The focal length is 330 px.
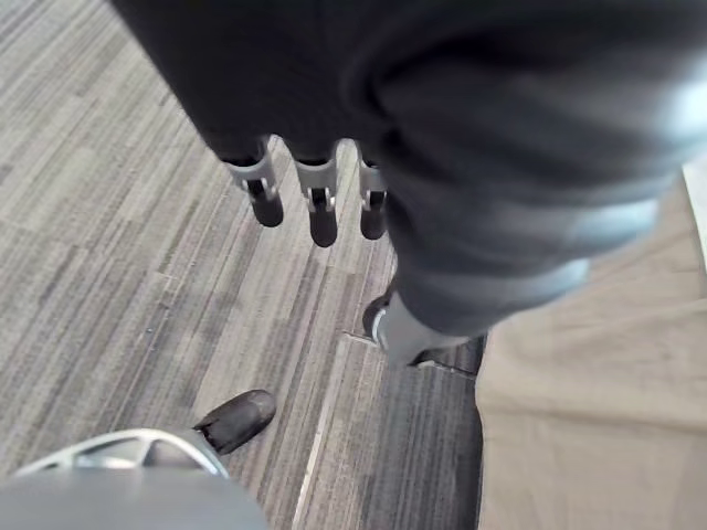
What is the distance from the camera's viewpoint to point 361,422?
574 mm

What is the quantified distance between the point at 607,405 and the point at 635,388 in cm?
3.1

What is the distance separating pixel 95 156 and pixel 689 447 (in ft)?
2.776

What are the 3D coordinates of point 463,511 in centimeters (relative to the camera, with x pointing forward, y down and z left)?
(57.8, 40.9, -17.4)

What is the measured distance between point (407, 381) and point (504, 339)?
23.1 cm

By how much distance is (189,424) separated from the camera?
49.9 cm

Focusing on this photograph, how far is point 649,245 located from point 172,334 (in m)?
0.621

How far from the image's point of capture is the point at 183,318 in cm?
54.3

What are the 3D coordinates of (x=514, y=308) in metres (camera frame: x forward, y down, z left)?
(0.079, 0.008, -0.036)

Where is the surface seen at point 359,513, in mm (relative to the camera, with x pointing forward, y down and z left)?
(530, 378, 5)

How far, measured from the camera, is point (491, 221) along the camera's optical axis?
54mm

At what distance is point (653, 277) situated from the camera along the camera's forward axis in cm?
29.8

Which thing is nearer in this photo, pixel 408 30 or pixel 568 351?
pixel 408 30

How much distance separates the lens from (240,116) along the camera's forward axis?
0.221 ft

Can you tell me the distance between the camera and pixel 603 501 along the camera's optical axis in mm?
277

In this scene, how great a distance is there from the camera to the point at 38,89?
584 mm

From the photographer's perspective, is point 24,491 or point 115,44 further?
point 115,44

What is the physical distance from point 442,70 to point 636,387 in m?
0.348

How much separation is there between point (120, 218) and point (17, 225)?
139 millimetres

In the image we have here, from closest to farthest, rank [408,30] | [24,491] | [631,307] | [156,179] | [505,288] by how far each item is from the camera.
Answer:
[408,30] < [505,288] < [24,491] < [631,307] < [156,179]

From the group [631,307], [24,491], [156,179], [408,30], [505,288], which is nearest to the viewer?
[408,30]

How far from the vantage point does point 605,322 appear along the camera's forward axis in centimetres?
32.6

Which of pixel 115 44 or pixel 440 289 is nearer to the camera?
pixel 440 289
